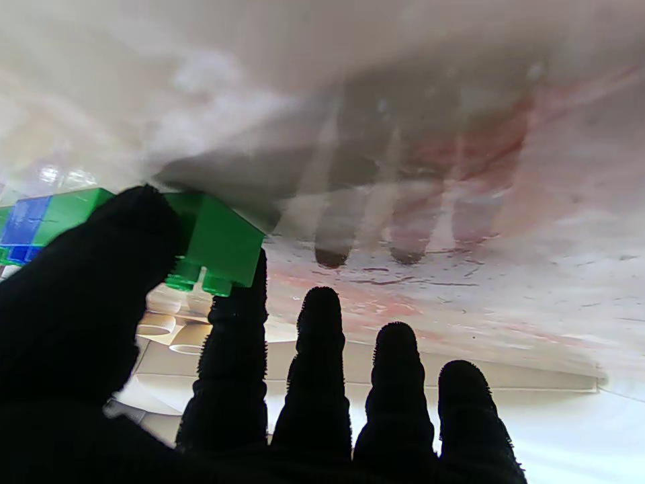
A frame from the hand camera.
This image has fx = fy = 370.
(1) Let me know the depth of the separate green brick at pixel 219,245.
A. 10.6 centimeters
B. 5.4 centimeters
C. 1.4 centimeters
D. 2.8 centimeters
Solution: A
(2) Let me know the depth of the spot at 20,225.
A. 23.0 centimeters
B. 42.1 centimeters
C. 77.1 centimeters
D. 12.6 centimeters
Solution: D
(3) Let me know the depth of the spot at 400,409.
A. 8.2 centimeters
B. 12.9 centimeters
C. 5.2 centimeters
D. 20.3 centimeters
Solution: B
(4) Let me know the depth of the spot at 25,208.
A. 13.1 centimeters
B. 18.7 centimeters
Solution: A
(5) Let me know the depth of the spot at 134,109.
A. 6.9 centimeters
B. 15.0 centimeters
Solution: A
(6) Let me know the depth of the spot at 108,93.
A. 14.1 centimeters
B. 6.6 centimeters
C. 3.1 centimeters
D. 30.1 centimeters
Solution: B
